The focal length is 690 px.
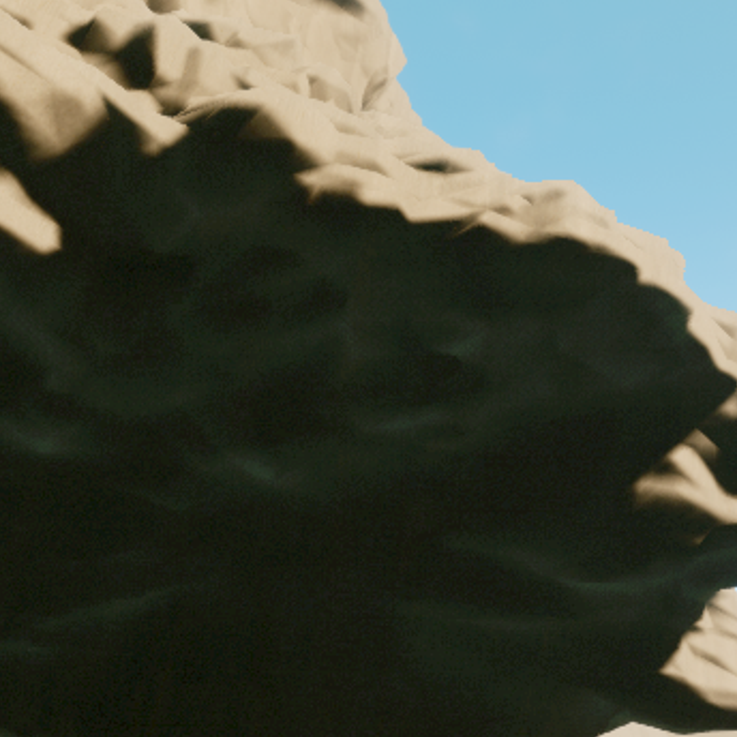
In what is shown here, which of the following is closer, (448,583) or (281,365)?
(281,365)

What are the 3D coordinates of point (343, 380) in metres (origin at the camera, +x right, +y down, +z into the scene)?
(-0.34, 0.10, 9.33)

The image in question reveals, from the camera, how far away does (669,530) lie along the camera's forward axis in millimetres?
10422

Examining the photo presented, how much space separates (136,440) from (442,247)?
4767mm

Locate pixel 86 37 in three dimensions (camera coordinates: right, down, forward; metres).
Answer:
(-3.52, -4.15, 7.99)

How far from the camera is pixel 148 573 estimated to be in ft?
32.9

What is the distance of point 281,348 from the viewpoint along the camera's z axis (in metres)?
8.81

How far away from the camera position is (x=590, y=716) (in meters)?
13.5

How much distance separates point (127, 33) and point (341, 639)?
374 inches

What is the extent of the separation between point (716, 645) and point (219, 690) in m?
8.30

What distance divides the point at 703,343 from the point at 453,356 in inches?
137

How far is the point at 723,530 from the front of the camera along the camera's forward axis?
35.3ft

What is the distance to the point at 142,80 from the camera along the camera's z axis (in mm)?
8060

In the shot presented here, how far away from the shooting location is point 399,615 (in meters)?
11.5

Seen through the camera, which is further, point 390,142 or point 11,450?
point 11,450

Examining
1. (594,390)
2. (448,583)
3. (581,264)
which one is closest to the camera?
(581,264)

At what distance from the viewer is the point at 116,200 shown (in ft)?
23.3

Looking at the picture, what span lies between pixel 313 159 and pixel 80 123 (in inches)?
94.4

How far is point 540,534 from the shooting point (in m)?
10.5

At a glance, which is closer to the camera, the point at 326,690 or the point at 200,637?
the point at 200,637

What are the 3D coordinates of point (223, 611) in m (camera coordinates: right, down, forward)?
(-2.24, 3.65, 11.00)

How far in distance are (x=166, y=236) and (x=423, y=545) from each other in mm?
5977

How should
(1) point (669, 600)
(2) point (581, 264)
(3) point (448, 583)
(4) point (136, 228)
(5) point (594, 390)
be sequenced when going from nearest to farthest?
(4) point (136, 228), (2) point (581, 264), (5) point (594, 390), (3) point (448, 583), (1) point (669, 600)
